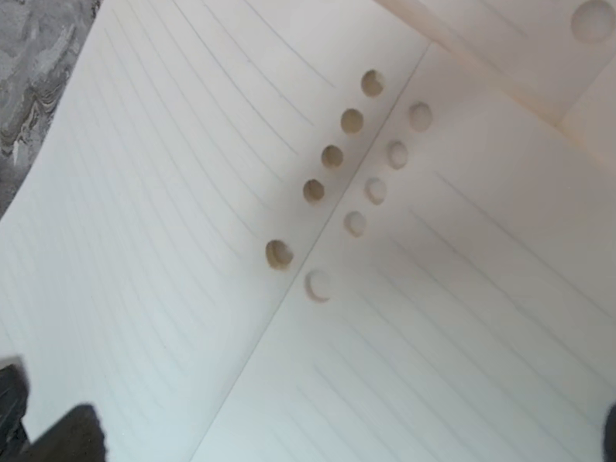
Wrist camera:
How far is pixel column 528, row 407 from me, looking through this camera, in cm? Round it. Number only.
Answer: 11
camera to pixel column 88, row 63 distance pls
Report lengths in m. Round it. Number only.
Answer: 0.22
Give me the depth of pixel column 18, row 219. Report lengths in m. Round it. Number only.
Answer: 0.26
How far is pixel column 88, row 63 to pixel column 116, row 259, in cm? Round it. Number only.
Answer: 8
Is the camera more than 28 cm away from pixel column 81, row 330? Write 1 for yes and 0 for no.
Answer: 0
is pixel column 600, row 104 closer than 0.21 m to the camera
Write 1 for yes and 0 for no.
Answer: 1
